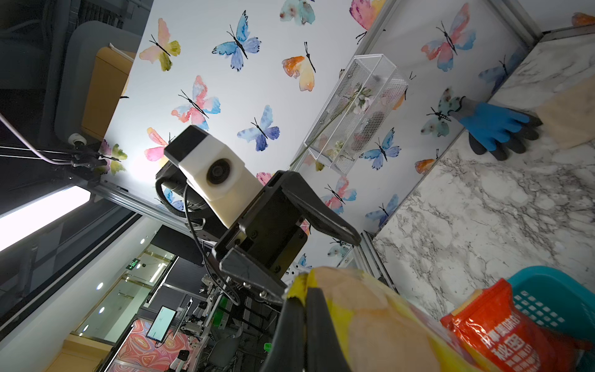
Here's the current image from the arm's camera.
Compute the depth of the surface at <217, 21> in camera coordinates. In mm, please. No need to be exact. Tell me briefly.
Roughly 570 millimeters from the viewpoint.
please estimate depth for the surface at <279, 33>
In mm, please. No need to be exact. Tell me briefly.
Looks like 588 millimeters.
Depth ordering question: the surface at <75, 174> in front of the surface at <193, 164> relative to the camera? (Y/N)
N
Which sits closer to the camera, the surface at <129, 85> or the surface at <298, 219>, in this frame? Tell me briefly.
The surface at <298, 219> is nearer.
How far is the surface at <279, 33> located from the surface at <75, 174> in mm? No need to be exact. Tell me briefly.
Estimated: 734 millimeters.
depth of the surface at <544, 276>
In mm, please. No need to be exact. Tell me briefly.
It's about 283 millimeters away.
